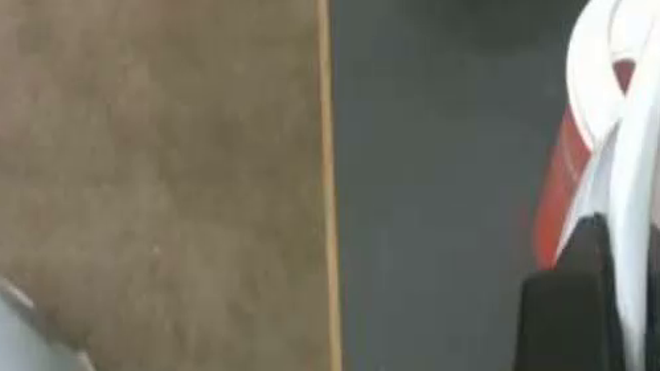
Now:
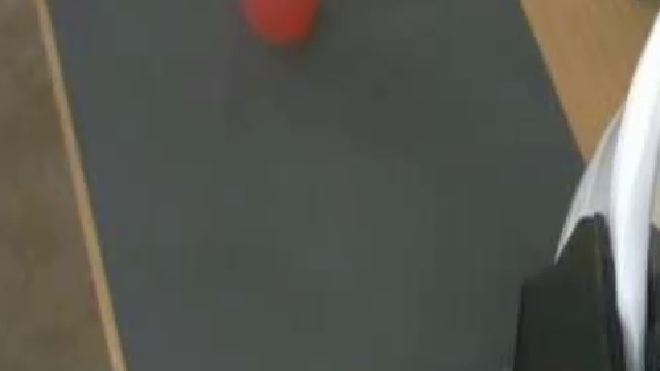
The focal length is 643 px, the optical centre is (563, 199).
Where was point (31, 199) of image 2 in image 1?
[301, 208]
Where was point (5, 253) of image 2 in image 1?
[276, 256]
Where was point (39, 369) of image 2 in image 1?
out of view
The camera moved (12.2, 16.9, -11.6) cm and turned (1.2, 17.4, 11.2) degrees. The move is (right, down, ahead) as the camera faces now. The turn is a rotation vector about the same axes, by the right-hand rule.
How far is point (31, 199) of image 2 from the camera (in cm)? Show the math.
Same point in image 1: (301, 208)
Lens distortion: small
Without the rotation = (301, 208) rotated by (-1.2, -17.4, -11.2) degrees = (43, 307)
Shift in y = 307 - 199 = 108 px
Pixels from centre = 307 - 199 = 108 px
Depth = (focal length × move down - pixels from centre × move ahead) / shift = (643 × 16.9 - 108 × (-11.6)) / 108 = (10866.7 - (-1252.8)) / 108 = 12119.5 / 108 = 112.2 cm
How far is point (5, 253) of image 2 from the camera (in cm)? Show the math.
Same point in image 1: (276, 256)
Lens distortion: small, but non-square pixels can throw off triangulation
Depth ≈ 108.5 cm
